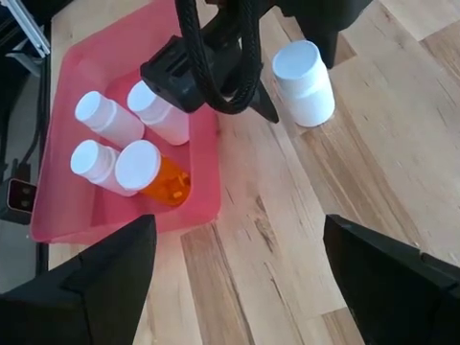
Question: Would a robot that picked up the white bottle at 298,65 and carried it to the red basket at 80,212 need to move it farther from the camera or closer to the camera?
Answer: farther

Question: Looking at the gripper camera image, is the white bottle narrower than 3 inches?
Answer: yes

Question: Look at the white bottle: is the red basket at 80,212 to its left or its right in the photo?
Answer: left

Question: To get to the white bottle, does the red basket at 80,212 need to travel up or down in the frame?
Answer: up

